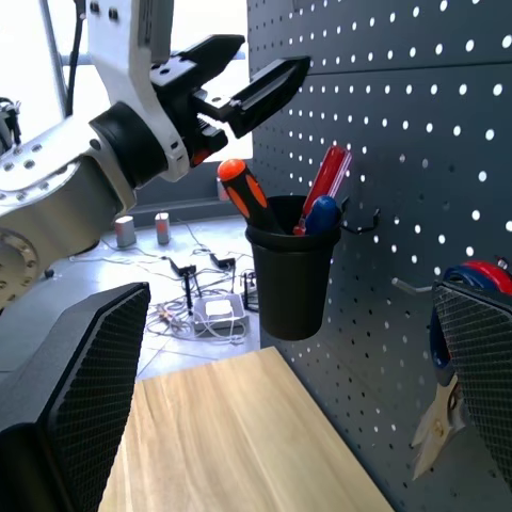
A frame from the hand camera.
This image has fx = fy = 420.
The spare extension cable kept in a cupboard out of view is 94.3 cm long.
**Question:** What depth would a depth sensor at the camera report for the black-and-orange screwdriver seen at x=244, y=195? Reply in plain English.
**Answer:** Around 30.9cm.

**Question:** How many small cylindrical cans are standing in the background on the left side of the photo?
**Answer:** There are two small cylindrical cans.

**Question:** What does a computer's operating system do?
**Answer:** It manages the computer's hardware and lets other programs run on it.

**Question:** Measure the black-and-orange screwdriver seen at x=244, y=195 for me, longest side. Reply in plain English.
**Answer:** Maybe 6.2cm.

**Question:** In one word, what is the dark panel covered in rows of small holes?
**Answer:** Pegboard

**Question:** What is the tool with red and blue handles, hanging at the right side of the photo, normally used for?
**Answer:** It is normally used for gripping, bending or cutting things such as wire.

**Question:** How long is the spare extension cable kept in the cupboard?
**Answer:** The spare extension cable is 94.3 cm long.

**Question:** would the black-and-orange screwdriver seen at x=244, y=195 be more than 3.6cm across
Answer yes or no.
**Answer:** no

